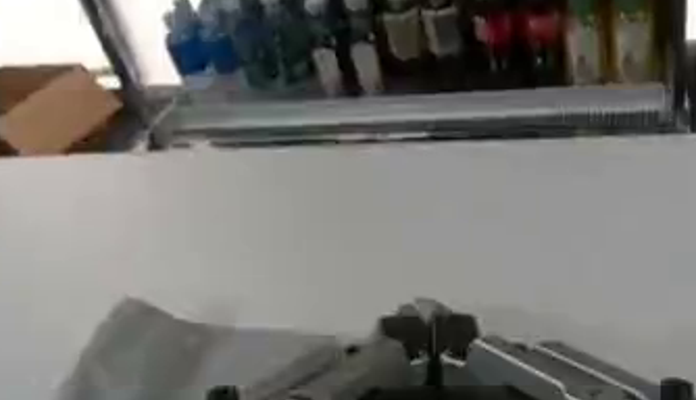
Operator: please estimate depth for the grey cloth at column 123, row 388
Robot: 24.8 centimeters
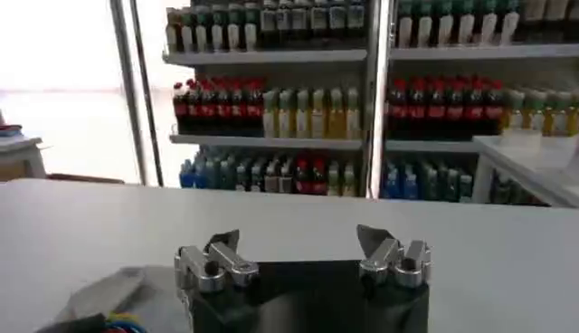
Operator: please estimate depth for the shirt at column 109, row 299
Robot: 31.5 centimeters
